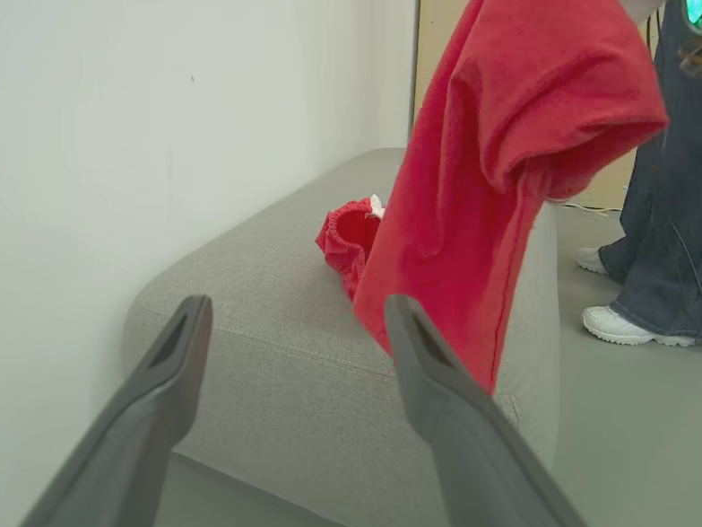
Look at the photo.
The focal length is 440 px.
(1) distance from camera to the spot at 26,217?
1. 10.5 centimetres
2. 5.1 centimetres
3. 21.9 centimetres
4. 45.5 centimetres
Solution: 4.
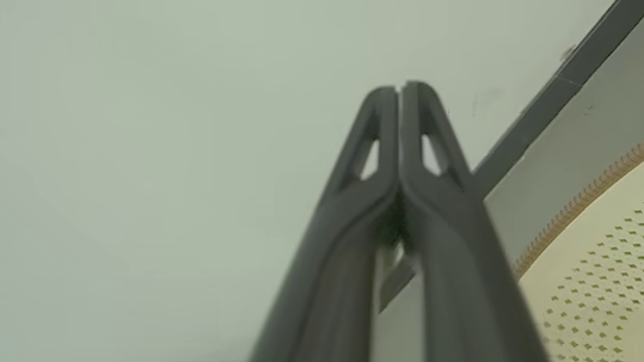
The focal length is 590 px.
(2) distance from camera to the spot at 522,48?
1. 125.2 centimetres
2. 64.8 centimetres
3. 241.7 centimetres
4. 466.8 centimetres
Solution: 2.
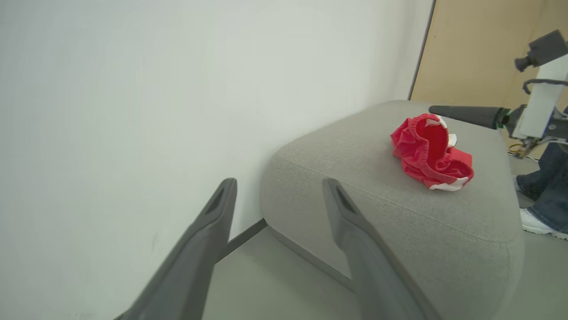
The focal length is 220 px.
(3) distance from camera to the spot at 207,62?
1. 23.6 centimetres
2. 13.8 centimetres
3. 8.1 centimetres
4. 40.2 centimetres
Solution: 4.
